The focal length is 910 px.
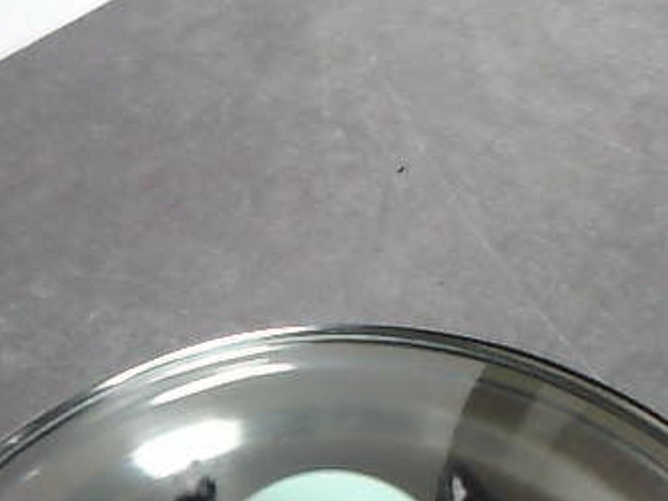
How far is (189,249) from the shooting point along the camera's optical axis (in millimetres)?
446

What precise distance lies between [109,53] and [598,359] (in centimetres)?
38.6

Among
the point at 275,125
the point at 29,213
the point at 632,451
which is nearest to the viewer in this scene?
the point at 632,451

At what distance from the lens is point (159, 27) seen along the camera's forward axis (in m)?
0.63

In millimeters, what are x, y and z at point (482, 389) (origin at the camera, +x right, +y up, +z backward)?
(27, -26, -166)

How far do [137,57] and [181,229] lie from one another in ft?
0.62

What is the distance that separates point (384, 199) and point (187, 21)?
246 millimetres

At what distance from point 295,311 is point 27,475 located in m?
0.26

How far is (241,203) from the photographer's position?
0.47m

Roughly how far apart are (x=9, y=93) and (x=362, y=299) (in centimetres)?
29.4

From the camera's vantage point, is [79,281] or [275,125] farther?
[275,125]

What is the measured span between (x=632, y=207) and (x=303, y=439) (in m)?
0.33

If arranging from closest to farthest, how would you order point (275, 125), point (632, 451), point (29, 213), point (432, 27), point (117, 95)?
point (632, 451) < point (29, 213) < point (275, 125) < point (117, 95) < point (432, 27)

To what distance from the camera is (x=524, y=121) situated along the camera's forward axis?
0.51m

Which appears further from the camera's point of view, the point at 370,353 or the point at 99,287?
the point at 99,287

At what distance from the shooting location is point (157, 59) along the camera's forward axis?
1.953 ft

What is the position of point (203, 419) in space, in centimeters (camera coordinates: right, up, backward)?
(-2.4, -3.1, -16.5)

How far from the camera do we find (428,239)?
0.44m

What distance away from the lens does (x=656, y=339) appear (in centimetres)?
38.2

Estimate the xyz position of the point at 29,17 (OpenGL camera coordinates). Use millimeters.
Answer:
(-204, 156, -617)

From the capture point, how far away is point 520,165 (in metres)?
0.48

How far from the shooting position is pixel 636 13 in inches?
23.57

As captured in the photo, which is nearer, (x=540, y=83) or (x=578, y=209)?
(x=578, y=209)
